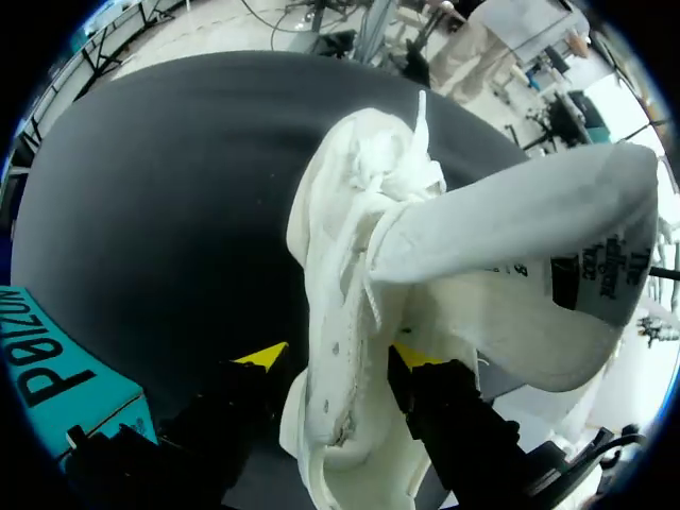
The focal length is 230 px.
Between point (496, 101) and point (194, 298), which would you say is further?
point (496, 101)

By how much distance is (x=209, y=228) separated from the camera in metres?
0.149

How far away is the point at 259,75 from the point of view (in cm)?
17.2

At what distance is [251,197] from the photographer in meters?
0.159

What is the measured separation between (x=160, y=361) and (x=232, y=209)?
5.58 inches

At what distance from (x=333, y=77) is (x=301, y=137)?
0.341 ft

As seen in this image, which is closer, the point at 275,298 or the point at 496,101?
the point at 275,298

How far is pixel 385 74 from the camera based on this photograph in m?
0.208

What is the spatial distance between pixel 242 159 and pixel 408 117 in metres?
0.178

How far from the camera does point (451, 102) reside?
8.96 inches

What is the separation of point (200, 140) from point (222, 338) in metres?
0.171

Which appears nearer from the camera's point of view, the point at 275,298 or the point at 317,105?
the point at 275,298

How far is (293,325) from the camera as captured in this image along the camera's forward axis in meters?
0.155

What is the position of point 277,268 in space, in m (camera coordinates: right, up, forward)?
(-0.045, -0.006, 0.157)

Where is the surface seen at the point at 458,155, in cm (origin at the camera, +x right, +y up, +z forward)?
(13.5, 12.0, 21.1)

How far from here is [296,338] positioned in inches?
6.08

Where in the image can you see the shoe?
[350, 244]

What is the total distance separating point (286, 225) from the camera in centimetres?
16.2
